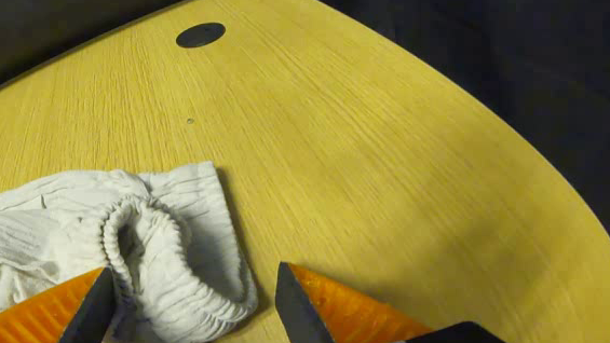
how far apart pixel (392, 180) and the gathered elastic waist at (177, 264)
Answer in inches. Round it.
5 in
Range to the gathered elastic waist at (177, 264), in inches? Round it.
5 in
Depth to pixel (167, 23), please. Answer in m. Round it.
0.40 m
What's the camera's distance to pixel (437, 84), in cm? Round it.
26 cm
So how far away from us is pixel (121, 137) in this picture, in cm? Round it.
25 cm
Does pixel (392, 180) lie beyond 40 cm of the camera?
No
